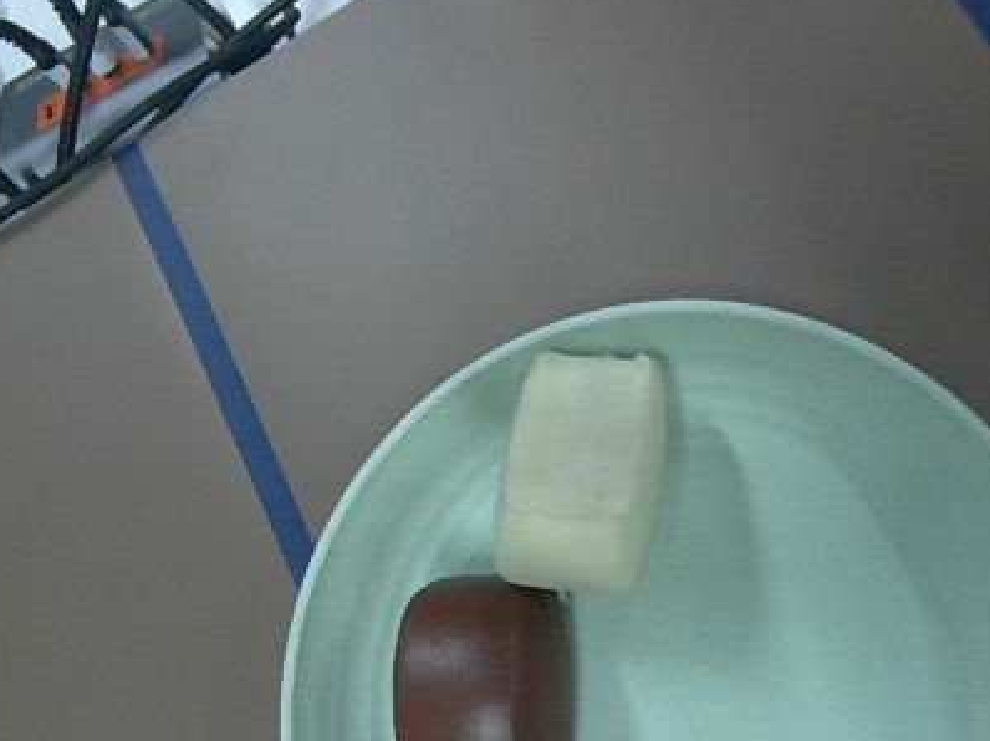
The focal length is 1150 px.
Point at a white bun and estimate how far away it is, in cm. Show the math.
Pixel: (585, 468)
Edges: (505, 458), (662, 482)
Size in the image = sqrt((662 - 505)**2 + (482 - 458)**2) = 159 px
Actual size ~ 3.8 cm
Distance from the camera = focal length * actual size / size in the image = 1150 * 3.8 / 159 = 27.5 cm
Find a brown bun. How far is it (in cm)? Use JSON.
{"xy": [483, 702], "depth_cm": 26.6}
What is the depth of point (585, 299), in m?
0.32
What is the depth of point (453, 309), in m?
0.33
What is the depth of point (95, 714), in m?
0.33
